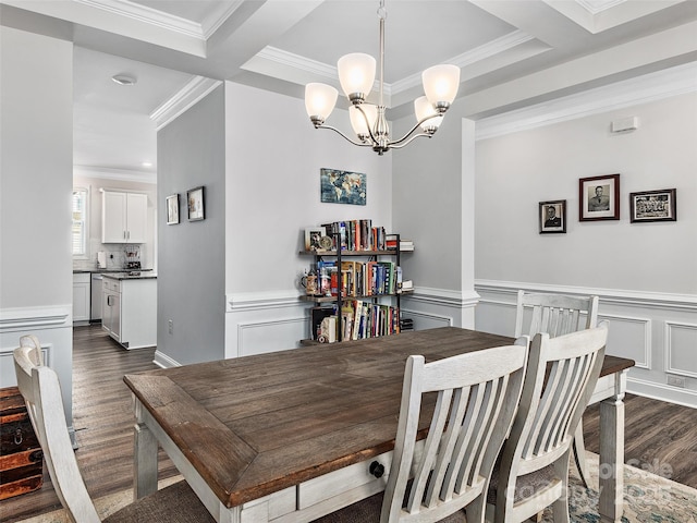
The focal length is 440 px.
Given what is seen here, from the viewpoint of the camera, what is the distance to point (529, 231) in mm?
4562

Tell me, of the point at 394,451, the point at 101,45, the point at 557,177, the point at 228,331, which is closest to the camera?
the point at 394,451

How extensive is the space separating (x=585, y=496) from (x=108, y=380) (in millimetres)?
3930

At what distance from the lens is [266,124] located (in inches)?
138

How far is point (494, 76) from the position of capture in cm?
324

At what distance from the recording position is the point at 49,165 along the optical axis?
8.30ft

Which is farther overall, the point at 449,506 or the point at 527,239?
the point at 527,239

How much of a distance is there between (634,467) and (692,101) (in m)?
2.79

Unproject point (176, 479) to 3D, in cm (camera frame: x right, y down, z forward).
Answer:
(-90, 114, 231)

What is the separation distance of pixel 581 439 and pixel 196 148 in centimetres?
346

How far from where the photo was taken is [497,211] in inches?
192

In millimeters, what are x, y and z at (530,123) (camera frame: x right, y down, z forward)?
(1868, -1411, 4508)

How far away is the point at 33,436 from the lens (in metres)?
2.19

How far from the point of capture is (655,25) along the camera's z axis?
2480mm

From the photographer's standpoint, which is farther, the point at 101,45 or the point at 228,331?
the point at 228,331

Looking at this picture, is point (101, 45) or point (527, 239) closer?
point (101, 45)

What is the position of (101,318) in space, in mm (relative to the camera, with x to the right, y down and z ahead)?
(-3875, 898, 6914)

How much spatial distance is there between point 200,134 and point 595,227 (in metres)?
3.59

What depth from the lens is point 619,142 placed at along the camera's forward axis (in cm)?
385

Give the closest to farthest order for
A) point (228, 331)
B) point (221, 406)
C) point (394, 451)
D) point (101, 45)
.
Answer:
point (394, 451), point (221, 406), point (101, 45), point (228, 331)

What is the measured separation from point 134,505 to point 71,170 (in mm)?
2108

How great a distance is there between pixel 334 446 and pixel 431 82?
5.34 feet

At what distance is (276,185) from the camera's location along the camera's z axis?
3529 millimetres
